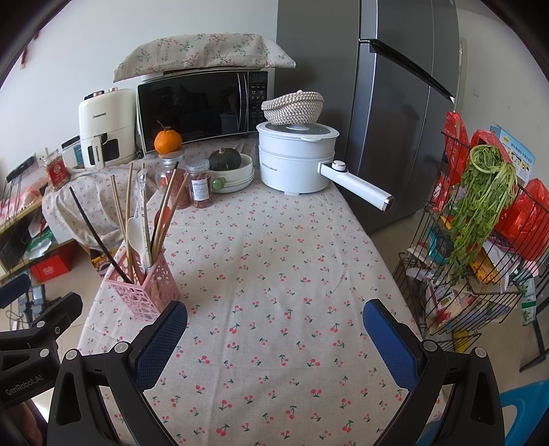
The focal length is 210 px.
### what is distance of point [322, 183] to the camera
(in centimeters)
Roughly 57.2 centimeters.

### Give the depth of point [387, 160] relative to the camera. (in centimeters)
Approximately 66.6 centimeters.

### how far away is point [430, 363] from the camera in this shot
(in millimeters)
Depth: 52 millimeters.

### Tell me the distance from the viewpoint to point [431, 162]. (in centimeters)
Approximately 85.6 centimeters.

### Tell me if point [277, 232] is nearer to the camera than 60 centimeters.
Yes

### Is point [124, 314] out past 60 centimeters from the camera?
No

